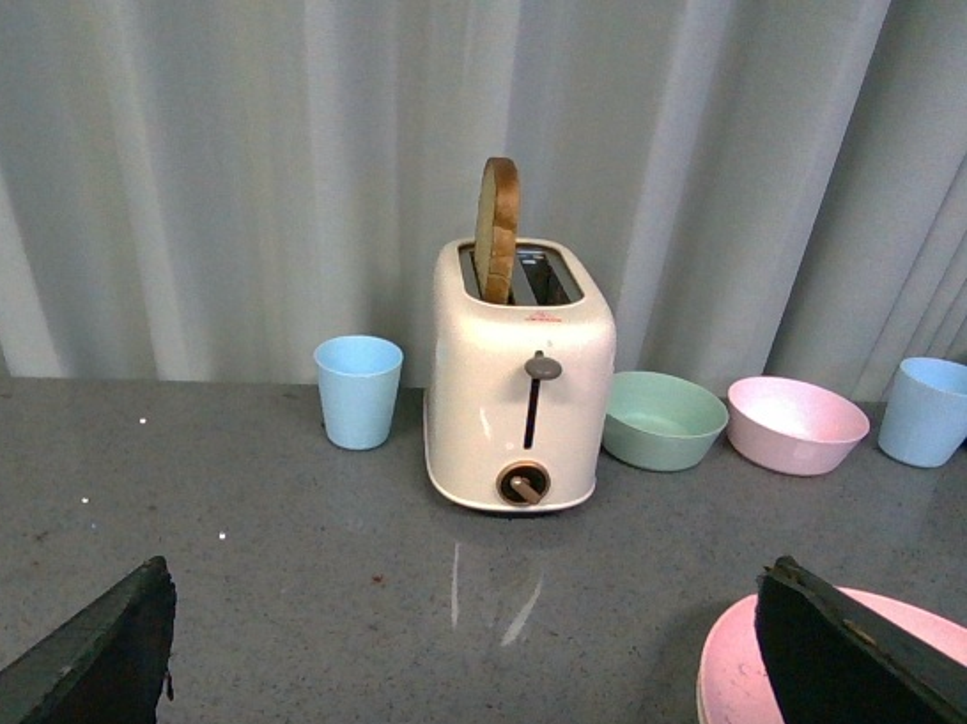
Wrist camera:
| the toaster_width (mm) | 128 |
| sensor-to-toaster distance (mm) | 491 |
